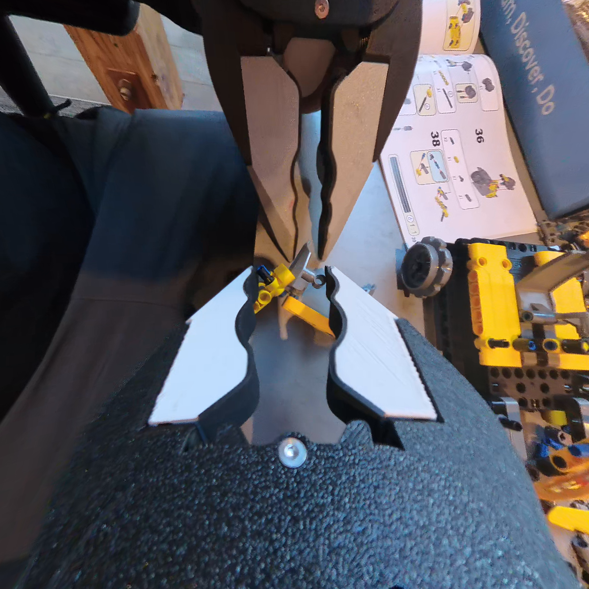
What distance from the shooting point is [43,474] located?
0.19 metres

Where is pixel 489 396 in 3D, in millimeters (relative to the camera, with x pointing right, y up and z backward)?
(110, -58, -139)

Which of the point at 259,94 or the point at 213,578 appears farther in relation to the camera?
the point at 259,94

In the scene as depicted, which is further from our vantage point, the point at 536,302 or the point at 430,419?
the point at 536,302

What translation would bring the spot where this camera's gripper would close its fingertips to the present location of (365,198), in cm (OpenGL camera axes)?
(5.5, 6.0, -3.9)

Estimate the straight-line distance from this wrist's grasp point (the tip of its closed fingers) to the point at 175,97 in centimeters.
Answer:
108.1

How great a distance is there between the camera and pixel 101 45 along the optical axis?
64.7 cm

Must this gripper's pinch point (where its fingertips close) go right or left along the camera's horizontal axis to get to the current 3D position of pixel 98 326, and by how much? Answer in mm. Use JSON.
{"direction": "left", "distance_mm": 176}

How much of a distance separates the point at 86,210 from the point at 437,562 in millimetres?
331

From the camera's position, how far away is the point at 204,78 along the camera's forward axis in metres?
0.99

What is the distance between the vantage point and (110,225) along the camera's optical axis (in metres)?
0.24

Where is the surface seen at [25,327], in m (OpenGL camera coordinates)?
(-0.206, -0.025, -0.189)

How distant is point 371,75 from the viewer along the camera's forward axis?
0.11 meters

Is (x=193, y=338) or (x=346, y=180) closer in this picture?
(x=193, y=338)

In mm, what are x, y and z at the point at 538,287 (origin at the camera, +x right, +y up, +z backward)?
(145, 4, -147)

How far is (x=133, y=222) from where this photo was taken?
247 mm

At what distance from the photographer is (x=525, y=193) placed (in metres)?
0.22

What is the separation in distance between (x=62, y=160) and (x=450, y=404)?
366mm

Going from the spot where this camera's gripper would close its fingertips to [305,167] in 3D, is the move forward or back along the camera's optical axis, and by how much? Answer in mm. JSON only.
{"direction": "forward", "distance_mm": 36}

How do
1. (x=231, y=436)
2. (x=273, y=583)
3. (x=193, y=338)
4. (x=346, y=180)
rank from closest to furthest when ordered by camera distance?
(x=273, y=583), (x=231, y=436), (x=193, y=338), (x=346, y=180)

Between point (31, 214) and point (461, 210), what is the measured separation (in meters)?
0.33

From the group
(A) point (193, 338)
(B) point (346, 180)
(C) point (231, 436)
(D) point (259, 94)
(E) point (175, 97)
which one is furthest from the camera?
(E) point (175, 97)

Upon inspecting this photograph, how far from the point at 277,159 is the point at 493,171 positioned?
20.5 centimetres

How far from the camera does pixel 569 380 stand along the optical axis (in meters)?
0.15

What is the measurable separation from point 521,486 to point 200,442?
0.07 meters

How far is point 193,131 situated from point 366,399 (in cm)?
33.0

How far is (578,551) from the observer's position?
15.7 centimetres
